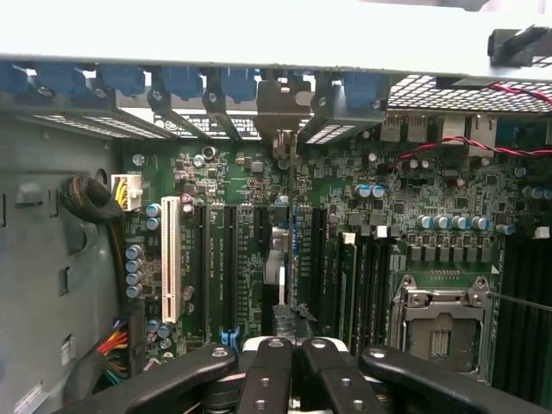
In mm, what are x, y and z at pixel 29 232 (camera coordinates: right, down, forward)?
(-112, 10, 153)

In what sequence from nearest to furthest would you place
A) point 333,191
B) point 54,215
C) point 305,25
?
1. point 305,25
2. point 54,215
3. point 333,191

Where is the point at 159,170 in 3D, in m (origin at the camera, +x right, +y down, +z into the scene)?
(-0.081, -0.028, 0.235)

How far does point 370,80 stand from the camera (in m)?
0.112

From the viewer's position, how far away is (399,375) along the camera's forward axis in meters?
0.092

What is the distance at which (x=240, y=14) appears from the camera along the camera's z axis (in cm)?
8.3

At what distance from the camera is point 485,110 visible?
20.3 centimetres

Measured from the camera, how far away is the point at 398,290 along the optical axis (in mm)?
247

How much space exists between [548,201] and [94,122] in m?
0.298

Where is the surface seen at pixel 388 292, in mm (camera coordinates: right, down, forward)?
(82, 59, 246)

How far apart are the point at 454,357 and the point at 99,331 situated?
254 millimetres

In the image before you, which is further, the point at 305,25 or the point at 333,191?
the point at 333,191

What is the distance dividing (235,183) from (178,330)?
11.5 cm

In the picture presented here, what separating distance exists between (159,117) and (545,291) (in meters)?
0.293

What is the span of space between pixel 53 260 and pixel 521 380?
0.331m

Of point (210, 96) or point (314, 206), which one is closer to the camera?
point (210, 96)

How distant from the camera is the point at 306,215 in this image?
0.241 m

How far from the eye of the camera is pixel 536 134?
0.762ft

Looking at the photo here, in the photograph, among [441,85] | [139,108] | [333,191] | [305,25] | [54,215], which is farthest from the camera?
[333,191]

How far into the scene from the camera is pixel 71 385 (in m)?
0.180

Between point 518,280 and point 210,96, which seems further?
point 518,280

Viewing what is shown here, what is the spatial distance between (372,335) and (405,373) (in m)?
0.168

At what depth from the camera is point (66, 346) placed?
0.604 feet
